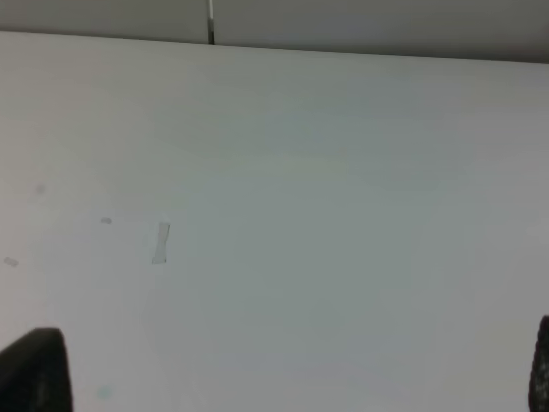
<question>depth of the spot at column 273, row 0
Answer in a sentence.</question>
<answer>The distance from the camera to the spot at column 273, row 0 is 25.4 in.</answer>
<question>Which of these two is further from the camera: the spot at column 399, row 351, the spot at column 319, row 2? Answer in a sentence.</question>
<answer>When the spot at column 399, row 351 and the spot at column 319, row 2 are compared by camera distance, the farther is the spot at column 319, row 2.</answer>
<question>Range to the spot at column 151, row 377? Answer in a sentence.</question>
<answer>The camera sees the spot at column 151, row 377 at a depth of 15.3 in.</answer>
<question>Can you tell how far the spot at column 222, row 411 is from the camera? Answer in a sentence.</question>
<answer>Relative to the camera, the spot at column 222, row 411 sits at a depth of 15.0 in.</answer>
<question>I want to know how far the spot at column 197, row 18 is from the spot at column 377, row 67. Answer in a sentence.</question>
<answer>A straight line from the spot at column 197, row 18 to the spot at column 377, row 67 would be 7.9 in long.</answer>
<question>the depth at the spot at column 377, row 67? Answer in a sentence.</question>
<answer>The distance between the lens and the spot at column 377, row 67 is 25.6 in.</answer>
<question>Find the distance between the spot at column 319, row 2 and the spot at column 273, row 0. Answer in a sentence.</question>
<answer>The 3D distance between the spot at column 319, row 2 and the spot at column 273, row 0 comes to 1.9 in.</answer>
